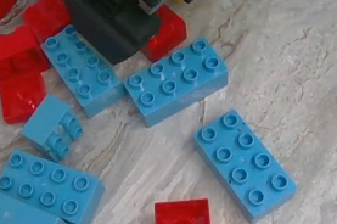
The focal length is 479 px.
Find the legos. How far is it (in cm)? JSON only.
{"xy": [50, 184], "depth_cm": 30.0}
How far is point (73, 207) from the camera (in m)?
0.291
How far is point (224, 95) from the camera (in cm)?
32.5
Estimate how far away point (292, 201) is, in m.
0.290
